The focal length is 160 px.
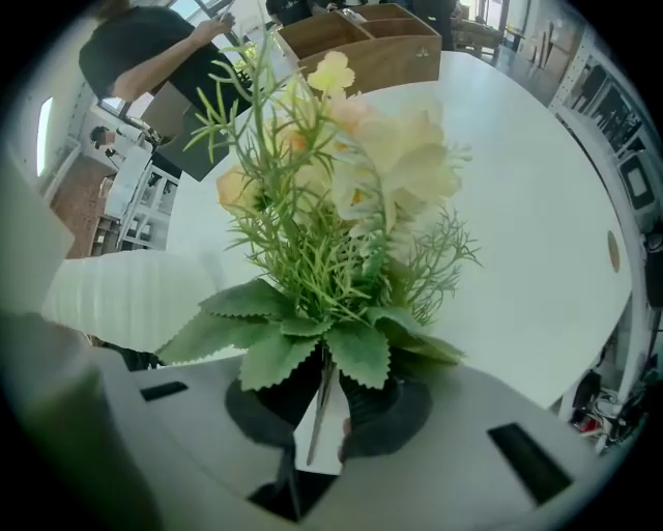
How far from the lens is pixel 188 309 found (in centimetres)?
114.9

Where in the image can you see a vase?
(134, 302)
